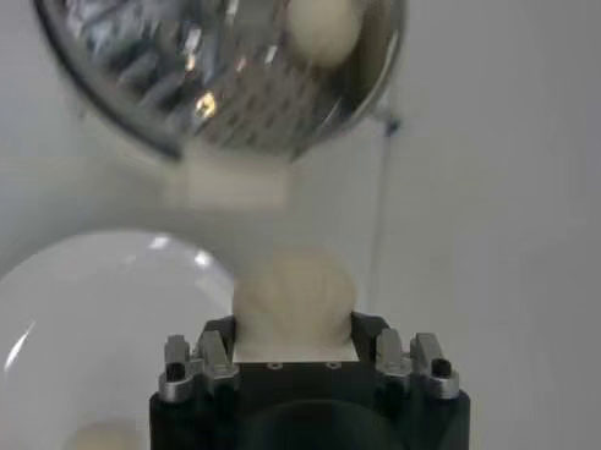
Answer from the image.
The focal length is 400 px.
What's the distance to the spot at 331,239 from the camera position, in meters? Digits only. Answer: 0.566
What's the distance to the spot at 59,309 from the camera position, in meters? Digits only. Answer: 0.397
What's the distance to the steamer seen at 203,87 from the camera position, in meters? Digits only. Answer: 0.345
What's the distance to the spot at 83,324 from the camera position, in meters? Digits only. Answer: 0.408
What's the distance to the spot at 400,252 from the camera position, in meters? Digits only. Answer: 0.619
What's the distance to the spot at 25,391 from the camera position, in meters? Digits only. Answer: 0.379
